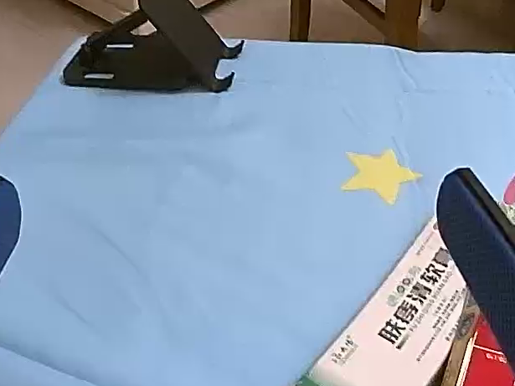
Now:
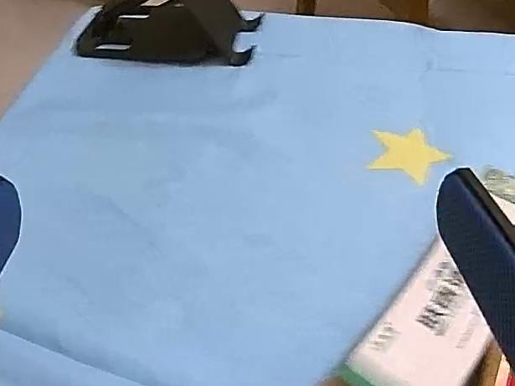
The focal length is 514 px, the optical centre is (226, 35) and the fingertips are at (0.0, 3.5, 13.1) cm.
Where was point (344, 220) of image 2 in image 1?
[314, 239]
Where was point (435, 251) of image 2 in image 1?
[400, 267]
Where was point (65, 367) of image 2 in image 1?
[50, 377]
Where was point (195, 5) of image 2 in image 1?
[176, 35]
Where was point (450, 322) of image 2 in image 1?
[411, 336]
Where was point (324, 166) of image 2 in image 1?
[298, 187]
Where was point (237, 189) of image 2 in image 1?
[214, 211]
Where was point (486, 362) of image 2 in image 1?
[445, 375]
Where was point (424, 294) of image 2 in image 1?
[386, 309]
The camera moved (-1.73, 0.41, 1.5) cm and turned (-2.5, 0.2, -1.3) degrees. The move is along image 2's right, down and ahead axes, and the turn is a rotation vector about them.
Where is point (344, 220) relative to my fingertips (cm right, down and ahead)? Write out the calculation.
In image 1: (314, 239)
Lens distortion: large, but it mostly cancels out here
Without the rotation = (314, 239) rotated by (2.5, -0.2, 1.3) degrees = (306, 215)
Parallax in x = 306 − 344 = -38 px
Pixels from centre = 306 − 226 = 80 px
Depth = (focal length × move right − pixels from centre × move ahead) / parallax = (514 × (-1.73) − 80 × 1.5) / (-38) = (-889.22 − 120) / (-38) = -1009.22 / (-38) = 26.6 cm
Right of the camera ≈ 6.5 cm
Down from the camera ≈ 10.2 cm
From the fingertips = (right, down, depth) − fingertips = (6.5, 10.2, 26.6) − (0.0, 3.5, 13.1) = (6.5, 6.7, 13.5) cm
Between the fingers? no
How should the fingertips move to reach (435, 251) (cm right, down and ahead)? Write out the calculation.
In image 1: (400, 267)
Lens distortion: too large to triangulate
Depth ≈ 21.3 cm
Right of the camera ≈ 9.9 cm
Down from the camera ≈ 10.2 cm
From the fingertips = (right, down, depth) − fingertips = (9.9, 10.2, 21.3) − (0.0, 3.5, 13.1) = (9.9, 6.7, 8.2) cm
Between the fingers? no
